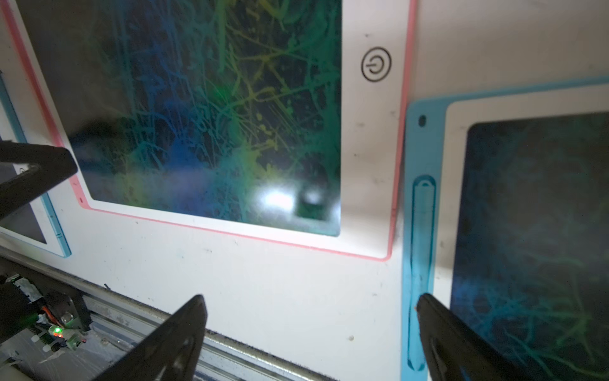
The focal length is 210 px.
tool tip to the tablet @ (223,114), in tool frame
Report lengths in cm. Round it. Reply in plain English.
To get to the tablet @ (223,114): 5 centimeters to the left, 7 centimeters up and 7 centimeters forward.
